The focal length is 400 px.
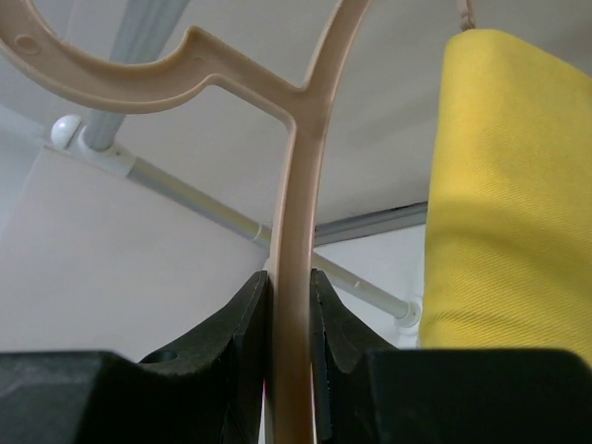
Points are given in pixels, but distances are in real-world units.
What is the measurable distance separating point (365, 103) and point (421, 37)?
0.124 meters

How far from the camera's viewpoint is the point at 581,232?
0.572 ft

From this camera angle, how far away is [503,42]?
0.210 m

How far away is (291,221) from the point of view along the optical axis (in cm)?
13.4

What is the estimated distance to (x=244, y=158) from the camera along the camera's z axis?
757 mm

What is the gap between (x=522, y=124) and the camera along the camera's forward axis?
191 millimetres

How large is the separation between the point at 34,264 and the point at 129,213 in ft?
0.689

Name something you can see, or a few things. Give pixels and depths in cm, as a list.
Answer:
- trousers (524,183): 18.0 cm

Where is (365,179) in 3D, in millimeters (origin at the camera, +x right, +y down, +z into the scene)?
(117, -72, 671)

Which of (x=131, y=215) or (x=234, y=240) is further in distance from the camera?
(x=234, y=240)

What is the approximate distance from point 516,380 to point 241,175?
0.813 m

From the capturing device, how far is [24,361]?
0.110ft

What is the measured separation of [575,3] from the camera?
12.47 inches

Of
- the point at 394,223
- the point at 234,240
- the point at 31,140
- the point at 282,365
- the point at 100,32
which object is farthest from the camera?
the point at 234,240

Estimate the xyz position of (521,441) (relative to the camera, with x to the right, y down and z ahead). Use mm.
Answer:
(16, 16, 28)

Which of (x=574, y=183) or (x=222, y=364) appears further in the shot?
(x=574, y=183)

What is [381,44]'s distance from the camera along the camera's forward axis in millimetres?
412

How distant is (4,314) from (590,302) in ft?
3.056
